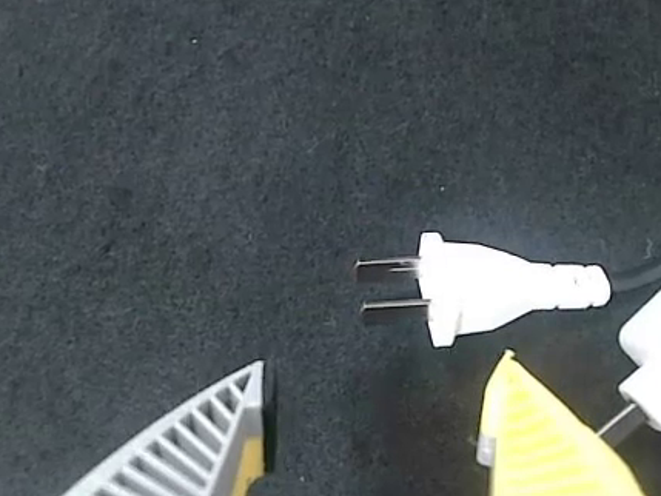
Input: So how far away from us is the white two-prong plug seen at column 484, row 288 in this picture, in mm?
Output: 146 millimeters
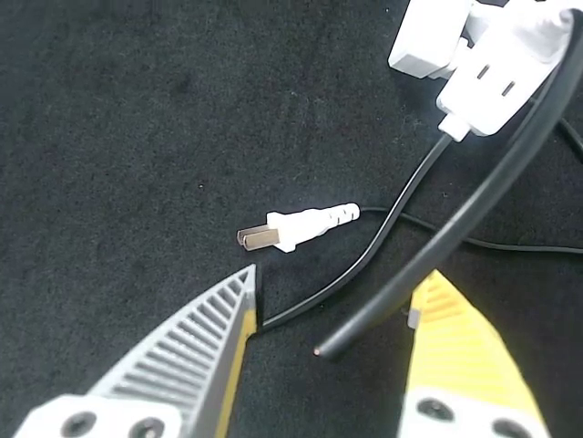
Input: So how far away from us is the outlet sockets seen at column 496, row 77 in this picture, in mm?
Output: 168 millimeters
